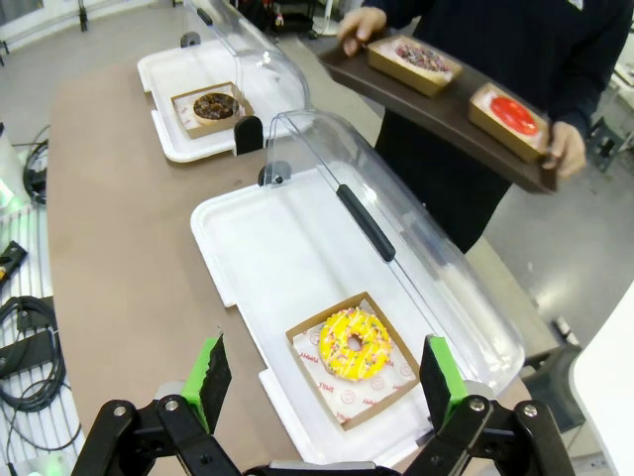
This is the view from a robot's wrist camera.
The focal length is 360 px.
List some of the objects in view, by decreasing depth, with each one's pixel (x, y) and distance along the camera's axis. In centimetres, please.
black cable: [34, 181]; 68.5 cm
brown cardboard box: [182, 103]; 67.8 cm
chocolate donut: [209, 107]; 66.7 cm
white tray with clear lid: [284, 251]; 53.5 cm
white tray with clear lid: [231, 49]; 52.5 cm
black cable: [45, 396]; 46.9 cm
yellow frosted donut: [366, 328]; 45.1 cm
red frosted donut: [514, 115]; 42.2 cm

